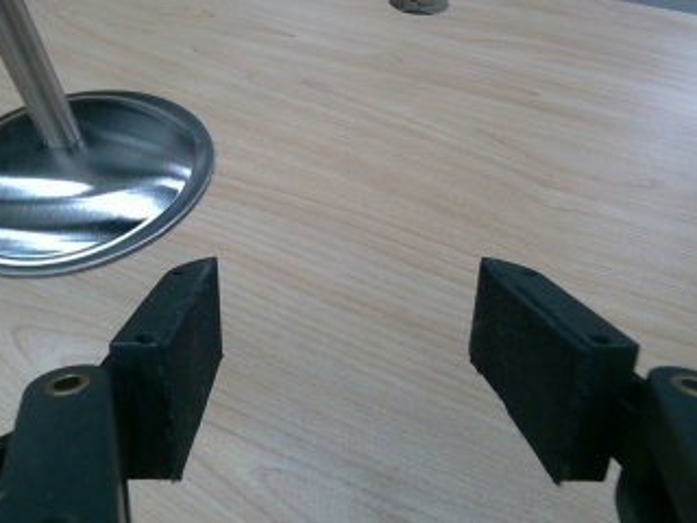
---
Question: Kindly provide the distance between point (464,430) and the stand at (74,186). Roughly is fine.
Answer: 208 millimeters

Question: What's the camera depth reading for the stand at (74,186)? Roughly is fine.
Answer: 222 millimeters

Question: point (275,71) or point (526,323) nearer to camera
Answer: Point (526,323)

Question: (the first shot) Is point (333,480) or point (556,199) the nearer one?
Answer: Point (333,480)

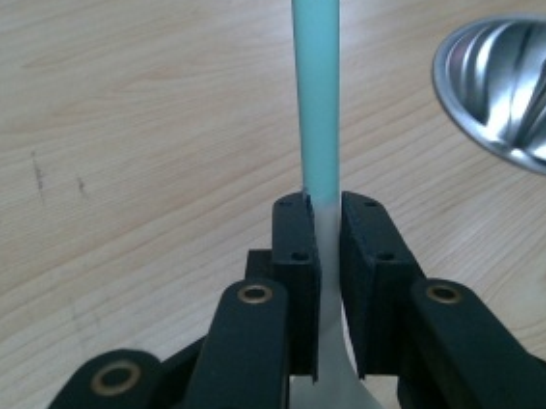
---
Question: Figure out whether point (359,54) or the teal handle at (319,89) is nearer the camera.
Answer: The teal handle at (319,89)

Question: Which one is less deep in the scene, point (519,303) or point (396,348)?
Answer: Point (396,348)

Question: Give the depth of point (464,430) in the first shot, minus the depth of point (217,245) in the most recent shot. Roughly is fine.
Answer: -40 millimeters

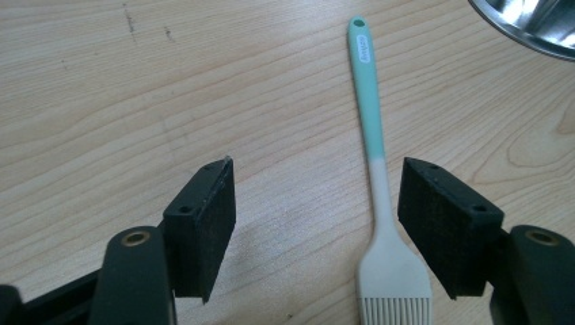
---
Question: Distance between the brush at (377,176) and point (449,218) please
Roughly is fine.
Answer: 73 millimeters

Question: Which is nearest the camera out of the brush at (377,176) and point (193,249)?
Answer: Point (193,249)

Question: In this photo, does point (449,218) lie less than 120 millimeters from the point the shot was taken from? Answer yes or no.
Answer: Yes

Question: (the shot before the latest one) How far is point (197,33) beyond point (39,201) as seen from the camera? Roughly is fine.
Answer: 71 millimeters

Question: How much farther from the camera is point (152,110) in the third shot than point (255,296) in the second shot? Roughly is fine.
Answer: 92 millimeters

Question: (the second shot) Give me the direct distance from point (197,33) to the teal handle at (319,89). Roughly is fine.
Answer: 238 millimeters

